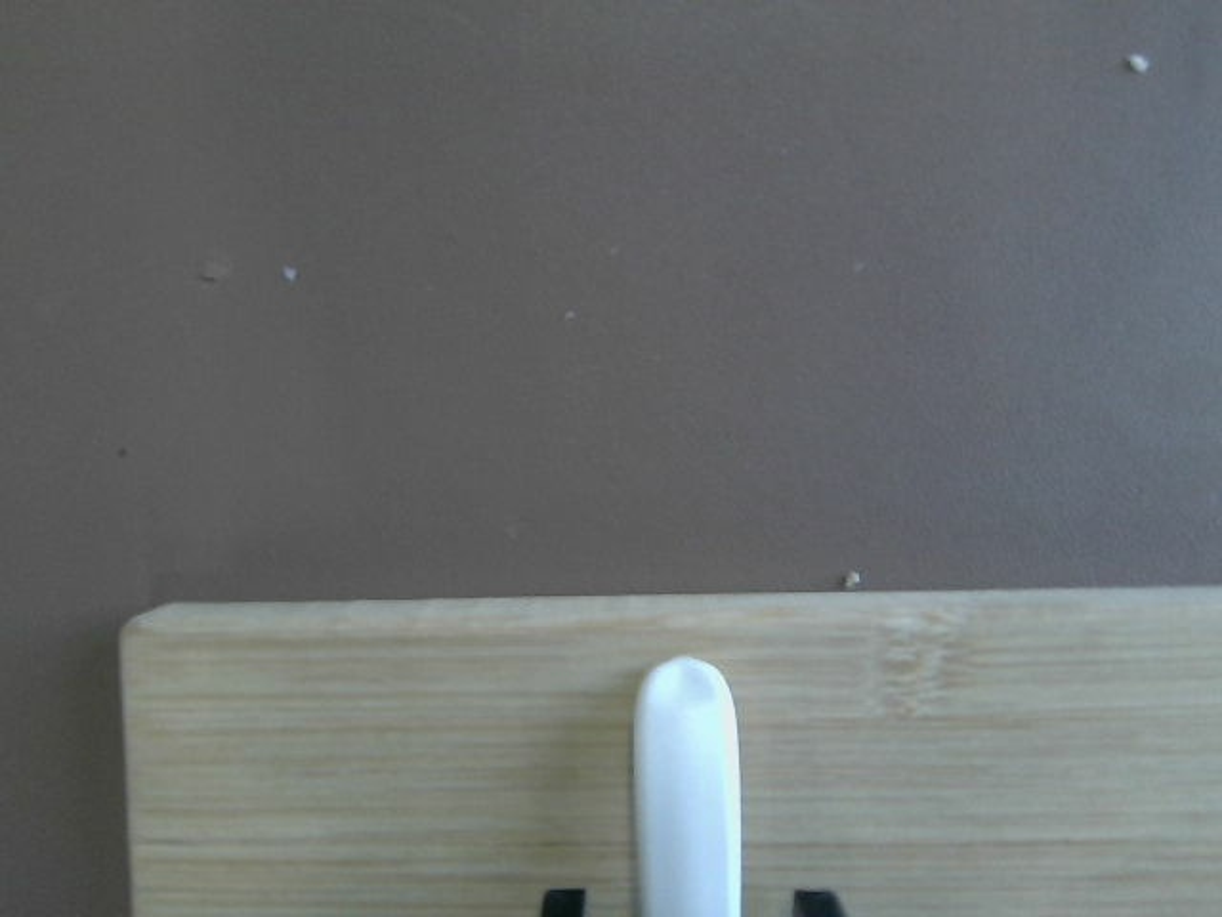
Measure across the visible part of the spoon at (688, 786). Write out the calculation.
Actual size ≈ 1.7 cm
Edge pixels: (634, 786), (739, 786)
Size in the image = 739 − 634 = 105 px
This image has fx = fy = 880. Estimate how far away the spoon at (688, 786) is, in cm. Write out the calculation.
Distance from the camera = focal length × actual size ÷ size in the image = 880 × 1.7 ÷ 105 = 14.2 cm
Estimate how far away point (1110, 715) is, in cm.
15.5
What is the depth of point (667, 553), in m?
0.173
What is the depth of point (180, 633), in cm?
16.1
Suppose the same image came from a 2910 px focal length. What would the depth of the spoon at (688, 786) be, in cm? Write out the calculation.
Distance from the camera = focal length × actual size ÷ size in the image = 2910 × 1.7 ÷ 105 = 47.1 cm
